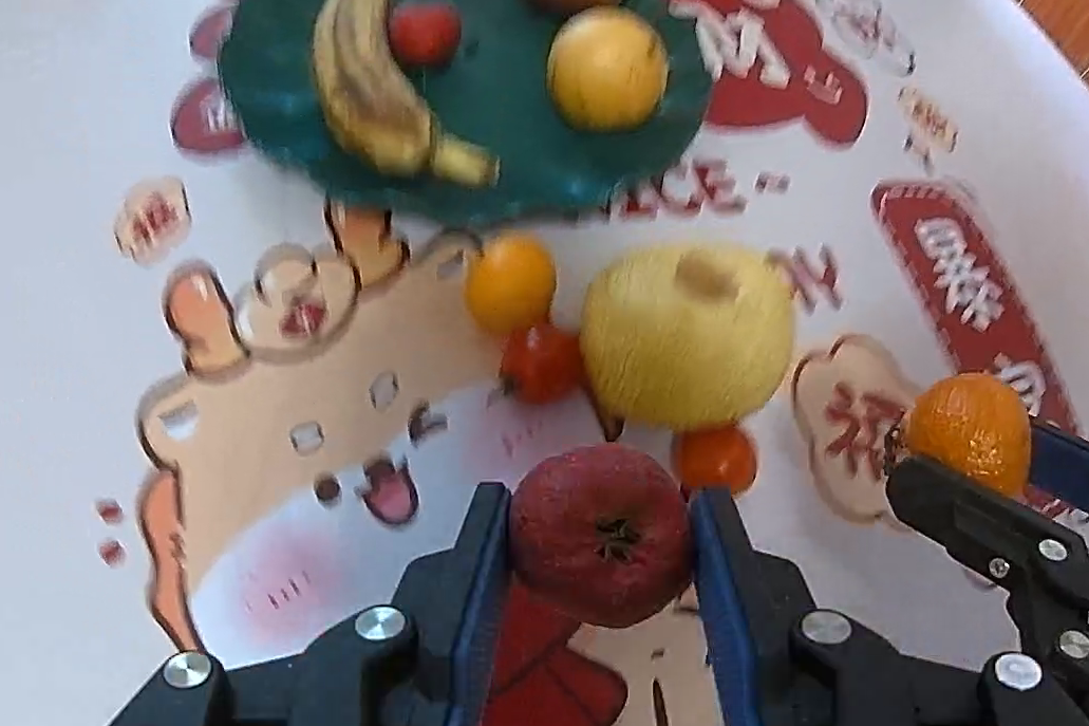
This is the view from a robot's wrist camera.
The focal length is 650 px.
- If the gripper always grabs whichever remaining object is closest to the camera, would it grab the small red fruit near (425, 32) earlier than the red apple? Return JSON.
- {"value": "no"}
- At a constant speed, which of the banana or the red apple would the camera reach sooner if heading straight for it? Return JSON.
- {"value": "the red apple"}
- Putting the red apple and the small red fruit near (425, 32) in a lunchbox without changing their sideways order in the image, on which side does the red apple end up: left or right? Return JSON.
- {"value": "right"}
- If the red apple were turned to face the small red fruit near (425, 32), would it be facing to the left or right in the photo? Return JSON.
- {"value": "left"}
